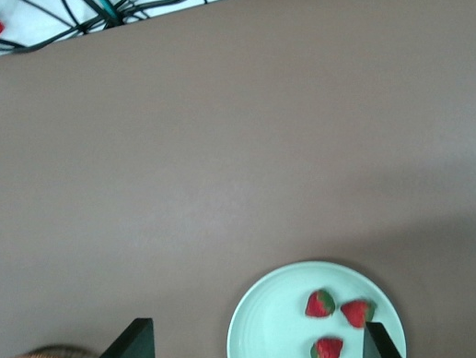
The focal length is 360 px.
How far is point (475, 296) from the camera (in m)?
0.404
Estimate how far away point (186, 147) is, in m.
0.431
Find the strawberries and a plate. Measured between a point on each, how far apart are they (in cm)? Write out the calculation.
Strawberries: at (320, 303), depth ≈ 38.8 cm
Plate: at (271, 345), depth ≈ 42.3 cm
Offset in the image plane ≈ 8.2 cm
Depth offset = 42.3 - 38.8 = 3.5 cm
Total distance = sqrt(offset in the image plane^2 + depth offset^2) = sqrt(8.2^2 + 3.5^2) = 8.9 cm
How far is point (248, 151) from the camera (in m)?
0.425
